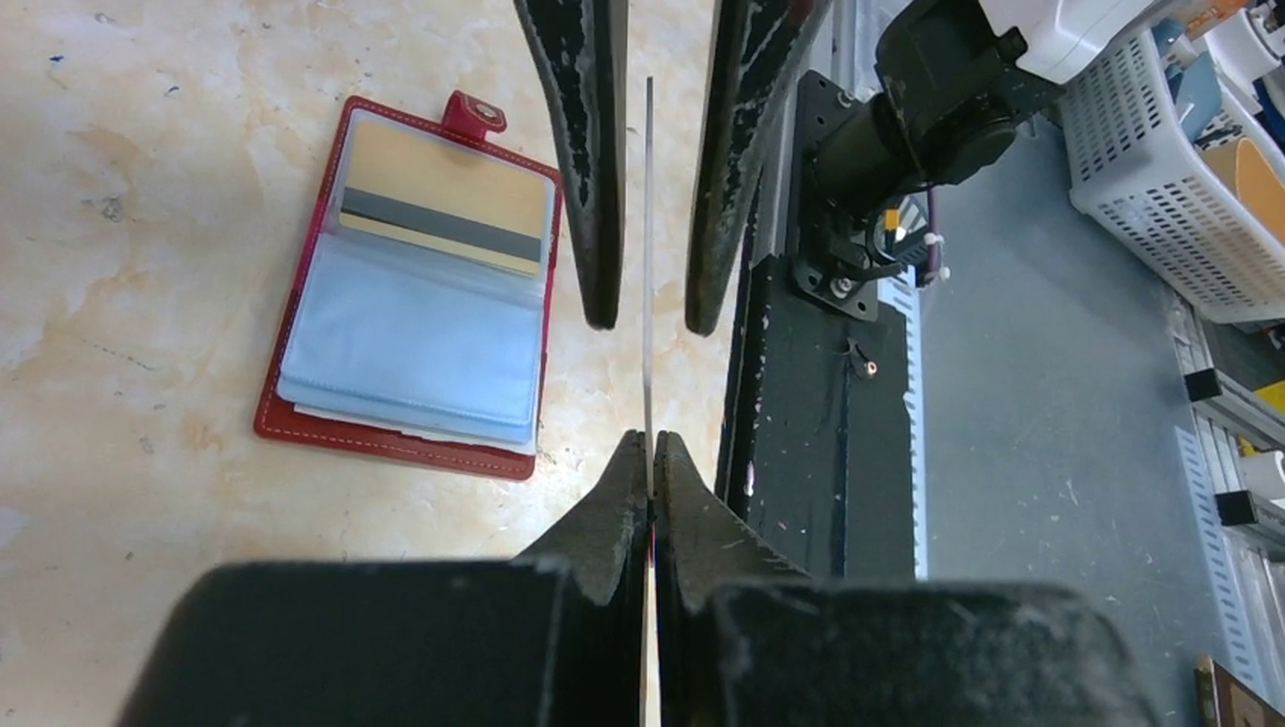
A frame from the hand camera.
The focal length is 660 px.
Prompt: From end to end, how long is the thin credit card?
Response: approx. 8.8 cm

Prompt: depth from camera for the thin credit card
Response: approx. 28.6 cm

